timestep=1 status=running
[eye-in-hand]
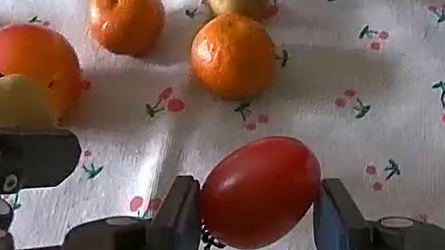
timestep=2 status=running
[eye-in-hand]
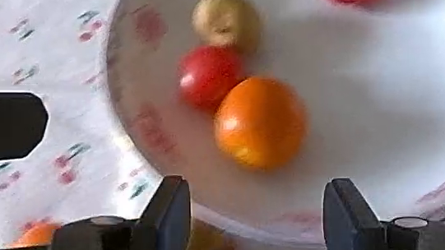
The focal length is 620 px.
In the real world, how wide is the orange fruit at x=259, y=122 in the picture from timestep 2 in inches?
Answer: 1.2
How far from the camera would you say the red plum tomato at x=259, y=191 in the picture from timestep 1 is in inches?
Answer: 5.1
